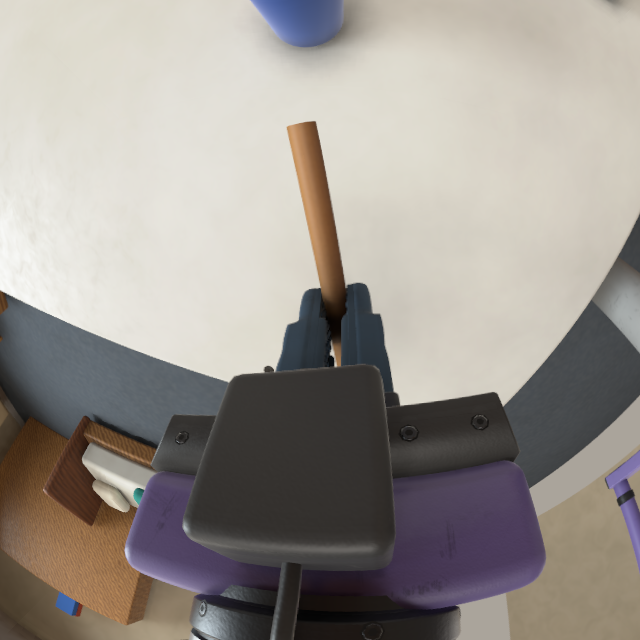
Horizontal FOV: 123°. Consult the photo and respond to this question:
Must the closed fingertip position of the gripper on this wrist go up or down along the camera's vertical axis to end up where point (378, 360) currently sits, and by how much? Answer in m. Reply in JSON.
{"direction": "down", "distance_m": 0.020}

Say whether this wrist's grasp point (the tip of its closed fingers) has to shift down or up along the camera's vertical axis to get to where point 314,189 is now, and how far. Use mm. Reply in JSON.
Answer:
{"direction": "up", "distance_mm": 46}

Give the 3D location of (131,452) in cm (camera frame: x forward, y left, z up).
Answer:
(199.4, 159.3, -112.0)

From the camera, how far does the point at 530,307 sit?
0.336m

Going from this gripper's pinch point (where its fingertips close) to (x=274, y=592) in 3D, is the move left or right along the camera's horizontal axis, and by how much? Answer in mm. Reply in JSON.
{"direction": "left", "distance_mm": 18}

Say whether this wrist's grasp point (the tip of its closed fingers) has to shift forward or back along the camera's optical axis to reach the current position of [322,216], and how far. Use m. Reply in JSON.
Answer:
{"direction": "back", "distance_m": 0.040}

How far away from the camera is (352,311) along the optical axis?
5.03 inches

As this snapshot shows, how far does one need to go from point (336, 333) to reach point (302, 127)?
0.321 feet

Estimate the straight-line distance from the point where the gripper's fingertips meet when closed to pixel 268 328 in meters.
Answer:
0.240

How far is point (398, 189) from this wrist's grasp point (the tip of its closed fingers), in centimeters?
18.2

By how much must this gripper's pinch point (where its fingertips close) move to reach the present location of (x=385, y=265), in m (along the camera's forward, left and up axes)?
(0.164, -0.063, 0.054)

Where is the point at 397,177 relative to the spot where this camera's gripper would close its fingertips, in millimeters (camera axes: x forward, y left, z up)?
(106, -67, 134)

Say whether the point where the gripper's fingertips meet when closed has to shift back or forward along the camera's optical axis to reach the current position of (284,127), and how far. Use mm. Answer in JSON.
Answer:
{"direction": "forward", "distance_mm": 84}

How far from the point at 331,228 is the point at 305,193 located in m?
0.019

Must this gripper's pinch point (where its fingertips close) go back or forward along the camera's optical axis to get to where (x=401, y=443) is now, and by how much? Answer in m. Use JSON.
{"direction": "back", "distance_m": 0.096}

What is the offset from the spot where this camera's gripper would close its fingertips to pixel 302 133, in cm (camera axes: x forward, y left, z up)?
(-6.0, 1.7, 6.5)

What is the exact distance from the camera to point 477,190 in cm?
26.1

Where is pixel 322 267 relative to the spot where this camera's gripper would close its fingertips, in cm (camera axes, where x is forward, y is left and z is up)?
(-2.6, 0.9, 1.7)

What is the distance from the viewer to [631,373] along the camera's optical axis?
4.592 feet
